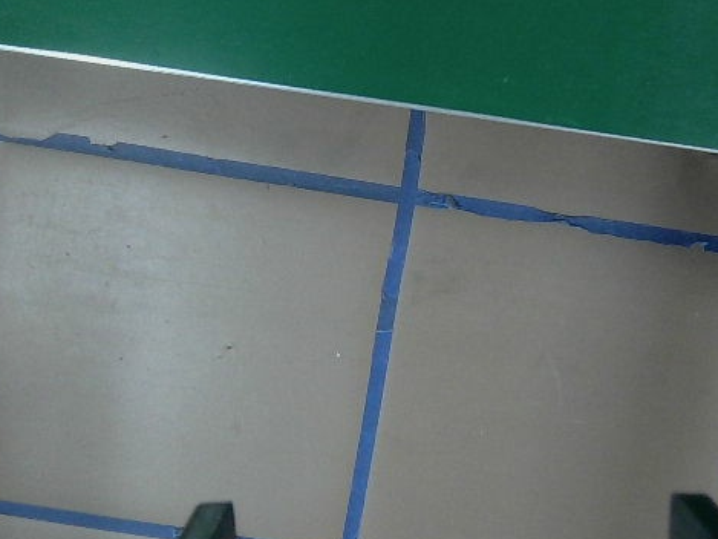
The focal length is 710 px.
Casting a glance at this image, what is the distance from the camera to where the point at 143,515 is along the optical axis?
1.554ft

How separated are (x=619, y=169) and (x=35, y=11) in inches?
12.75

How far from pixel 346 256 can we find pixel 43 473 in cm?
24.3

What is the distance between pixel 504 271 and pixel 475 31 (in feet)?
0.500

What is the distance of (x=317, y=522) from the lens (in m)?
0.469

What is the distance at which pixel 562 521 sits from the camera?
0.459 m

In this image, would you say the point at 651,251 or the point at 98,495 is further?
the point at 98,495

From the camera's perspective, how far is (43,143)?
0.432m

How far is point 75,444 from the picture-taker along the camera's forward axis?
0.467 meters

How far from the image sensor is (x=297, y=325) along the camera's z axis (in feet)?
1.459

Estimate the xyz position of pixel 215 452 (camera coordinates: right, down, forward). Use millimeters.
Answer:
(-92, 117, 463)

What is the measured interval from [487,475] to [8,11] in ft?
1.229

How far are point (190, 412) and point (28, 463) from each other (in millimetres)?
112

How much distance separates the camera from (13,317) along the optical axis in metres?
0.453

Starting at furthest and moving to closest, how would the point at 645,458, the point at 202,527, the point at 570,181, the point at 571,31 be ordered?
the point at 645,458
the point at 570,181
the point at 571,31
the point at 202,527

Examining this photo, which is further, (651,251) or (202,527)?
(651,251)

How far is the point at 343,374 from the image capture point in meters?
0.449

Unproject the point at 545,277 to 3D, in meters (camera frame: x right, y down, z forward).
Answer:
(0.114, 0.005, 0.431)

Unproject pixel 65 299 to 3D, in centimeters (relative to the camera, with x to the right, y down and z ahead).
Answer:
(-18.1, 1.8, 44.9)

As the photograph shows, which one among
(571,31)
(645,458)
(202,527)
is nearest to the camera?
(202,527)

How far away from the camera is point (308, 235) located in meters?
0.434

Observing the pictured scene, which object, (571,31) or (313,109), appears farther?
(313,109)

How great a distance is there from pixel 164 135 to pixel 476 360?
233 mm
